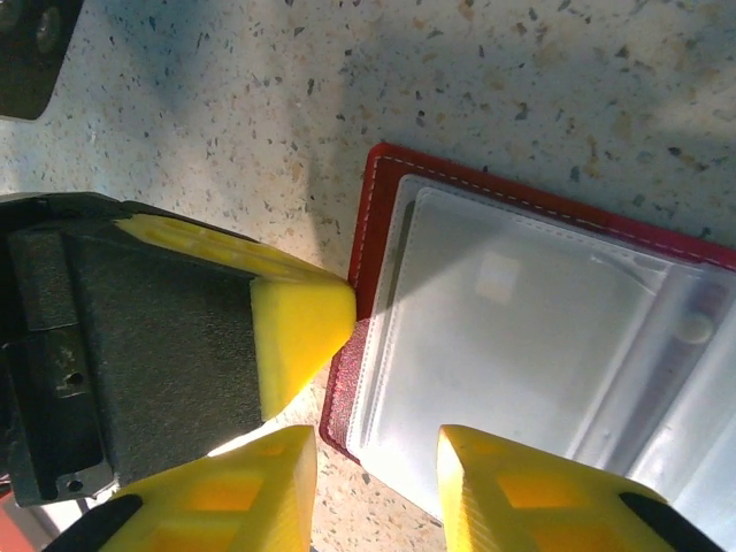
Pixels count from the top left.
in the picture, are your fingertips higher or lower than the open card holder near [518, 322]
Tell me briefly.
The fingertips are lower in the picture.
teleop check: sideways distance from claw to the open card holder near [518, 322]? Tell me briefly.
My estimate is 1.3 inches right.
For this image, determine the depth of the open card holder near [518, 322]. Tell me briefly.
Close to 4.2 inches.
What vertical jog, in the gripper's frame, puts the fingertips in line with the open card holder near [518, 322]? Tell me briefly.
Looks like 0.6 inches up.
